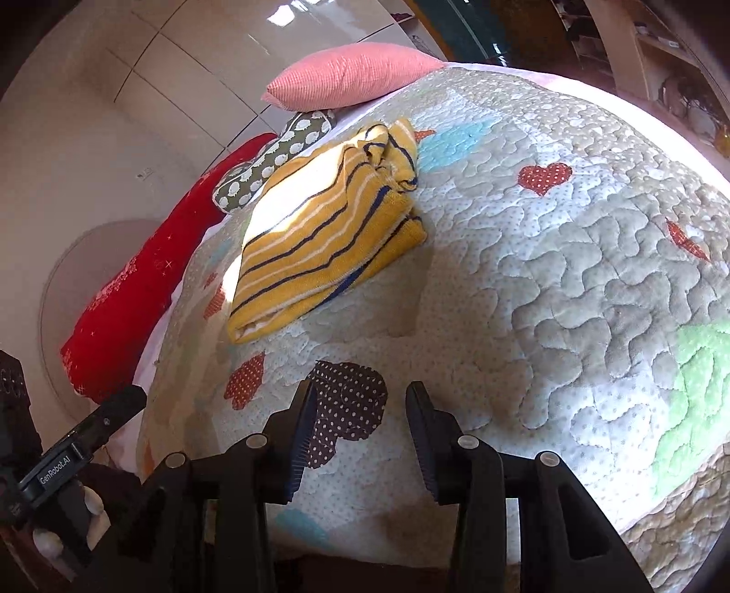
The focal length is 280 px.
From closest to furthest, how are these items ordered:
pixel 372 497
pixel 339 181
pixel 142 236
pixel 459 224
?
pixel 372 497 → pixel 459 224 → pixel 339 181 → pixel 142 236

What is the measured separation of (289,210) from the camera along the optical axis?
0.868 feet

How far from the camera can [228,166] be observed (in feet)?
3.096

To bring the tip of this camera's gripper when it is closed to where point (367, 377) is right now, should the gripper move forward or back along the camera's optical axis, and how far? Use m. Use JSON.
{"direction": "forward", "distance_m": 0.029}

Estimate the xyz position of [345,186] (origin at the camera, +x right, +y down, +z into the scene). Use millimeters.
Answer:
(-11, -101, 205)

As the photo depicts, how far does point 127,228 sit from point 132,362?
1.353 meters

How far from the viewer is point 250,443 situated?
7.5 cm

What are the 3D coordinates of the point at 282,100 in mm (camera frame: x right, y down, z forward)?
(-169, -468, 464)

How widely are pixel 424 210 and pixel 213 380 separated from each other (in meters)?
0.281

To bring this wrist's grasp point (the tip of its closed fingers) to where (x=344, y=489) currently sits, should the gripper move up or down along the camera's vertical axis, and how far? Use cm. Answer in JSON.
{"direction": "down", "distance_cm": 6.1}

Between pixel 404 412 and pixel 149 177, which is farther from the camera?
pixel 149 177

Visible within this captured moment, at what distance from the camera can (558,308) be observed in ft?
0.359

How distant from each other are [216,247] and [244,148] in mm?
805

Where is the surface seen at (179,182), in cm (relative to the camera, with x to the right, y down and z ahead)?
(-155.6, -114.5, 186.2)

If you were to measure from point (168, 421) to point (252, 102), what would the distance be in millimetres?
2268

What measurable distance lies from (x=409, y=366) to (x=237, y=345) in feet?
0.711

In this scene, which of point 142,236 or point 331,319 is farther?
point 142,236

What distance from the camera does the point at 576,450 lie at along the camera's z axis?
0.076 metres

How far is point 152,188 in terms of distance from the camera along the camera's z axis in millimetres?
1604

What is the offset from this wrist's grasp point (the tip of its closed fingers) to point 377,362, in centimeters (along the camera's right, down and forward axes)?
(0.9, -0.8, 3.3)

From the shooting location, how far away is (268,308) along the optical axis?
0.231m

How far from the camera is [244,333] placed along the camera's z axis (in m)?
0.256

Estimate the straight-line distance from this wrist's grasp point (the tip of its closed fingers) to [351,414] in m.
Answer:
0.030

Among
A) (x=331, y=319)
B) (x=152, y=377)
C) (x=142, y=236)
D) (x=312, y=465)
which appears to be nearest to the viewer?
(x=312, y=465)

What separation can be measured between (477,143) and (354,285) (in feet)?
0.589

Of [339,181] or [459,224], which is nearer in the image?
[459,224]

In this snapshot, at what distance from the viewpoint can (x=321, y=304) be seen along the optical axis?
229 millimetres
